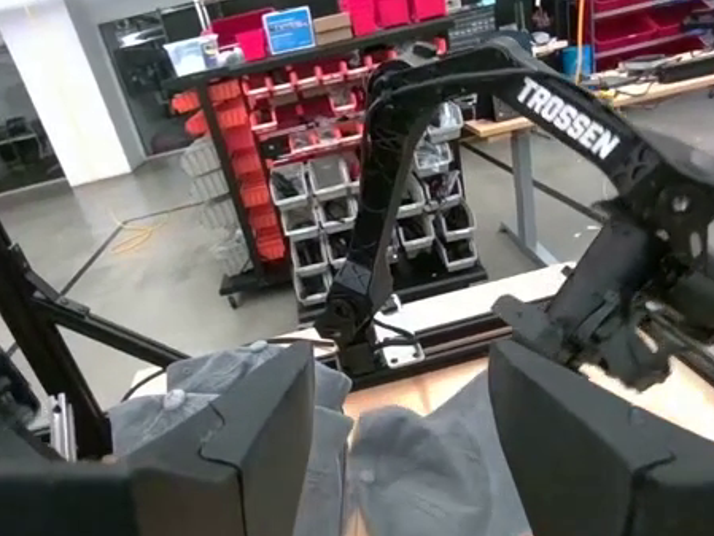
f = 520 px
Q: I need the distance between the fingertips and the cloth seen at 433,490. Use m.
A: Around 0.404 m, I'd say.
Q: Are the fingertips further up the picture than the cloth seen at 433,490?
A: Yes.
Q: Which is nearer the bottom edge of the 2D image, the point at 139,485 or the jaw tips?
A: The point at 139,485 is nearer the bottom of the 2D image than the jaw tips.
